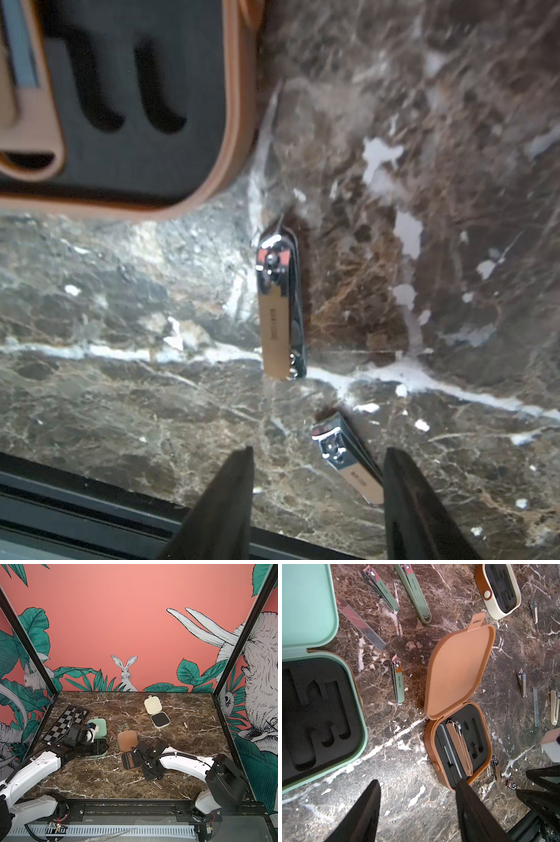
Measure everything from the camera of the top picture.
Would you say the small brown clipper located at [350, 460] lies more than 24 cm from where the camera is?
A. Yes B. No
B. No

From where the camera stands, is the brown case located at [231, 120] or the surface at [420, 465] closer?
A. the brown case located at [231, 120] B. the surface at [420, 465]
A. the brown case located at [231, 120]

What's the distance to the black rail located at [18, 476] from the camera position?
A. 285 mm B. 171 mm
B. 171 mm

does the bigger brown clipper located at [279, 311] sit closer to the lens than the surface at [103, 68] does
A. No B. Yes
A. No

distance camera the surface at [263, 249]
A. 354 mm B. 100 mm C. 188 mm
B. 100 mm

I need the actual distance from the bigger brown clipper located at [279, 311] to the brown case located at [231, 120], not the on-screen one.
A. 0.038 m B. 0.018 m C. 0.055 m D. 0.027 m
C. 0.055 m

